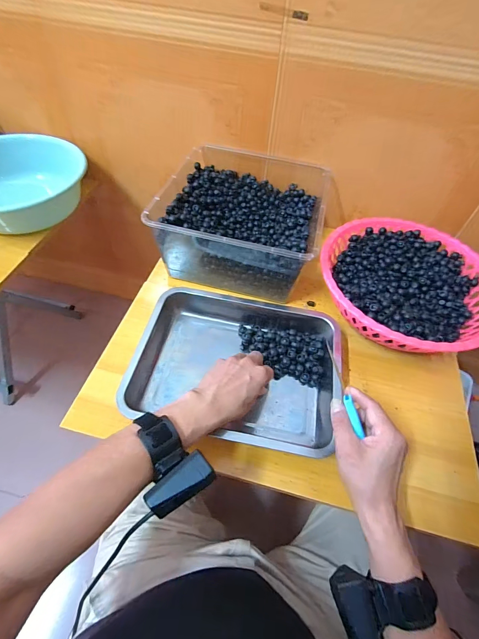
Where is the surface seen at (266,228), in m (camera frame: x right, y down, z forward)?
(0.057, -0.194, 0.679)

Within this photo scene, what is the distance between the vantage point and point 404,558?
1.053 ft

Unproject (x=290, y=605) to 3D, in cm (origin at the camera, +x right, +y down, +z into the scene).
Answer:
(6.2, 34.5, 38.6)

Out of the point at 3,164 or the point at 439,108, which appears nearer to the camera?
the point at 439,108

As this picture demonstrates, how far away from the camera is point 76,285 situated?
115.0 centimetres

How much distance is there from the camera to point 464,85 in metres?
0.543

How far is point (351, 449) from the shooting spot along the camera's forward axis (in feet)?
1.164

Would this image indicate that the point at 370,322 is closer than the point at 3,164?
Yes

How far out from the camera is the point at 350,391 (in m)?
0.397

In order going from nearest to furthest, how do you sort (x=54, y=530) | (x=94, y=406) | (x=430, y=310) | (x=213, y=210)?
(x=54, y=530)
(x=94, y=406)
(x=430, y=310)
(x=213, y=210)

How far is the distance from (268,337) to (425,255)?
0.348 meters

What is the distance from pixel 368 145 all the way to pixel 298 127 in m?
0.148

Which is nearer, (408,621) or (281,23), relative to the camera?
(408,621)

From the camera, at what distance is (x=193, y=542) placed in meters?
0.477

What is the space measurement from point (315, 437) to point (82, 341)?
3.417ft

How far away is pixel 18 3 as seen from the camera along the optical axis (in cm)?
58.5

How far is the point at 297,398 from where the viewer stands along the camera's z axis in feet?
1.651

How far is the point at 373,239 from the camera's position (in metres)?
0.615

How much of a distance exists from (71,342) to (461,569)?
53.82 inches

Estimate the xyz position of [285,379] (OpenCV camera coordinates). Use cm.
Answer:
(7.6, 9.8, 52.4)

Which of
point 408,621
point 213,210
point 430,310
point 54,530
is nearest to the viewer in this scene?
point 54,530

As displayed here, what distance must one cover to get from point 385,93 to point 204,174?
37.4 cm

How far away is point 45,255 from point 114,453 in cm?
97.1
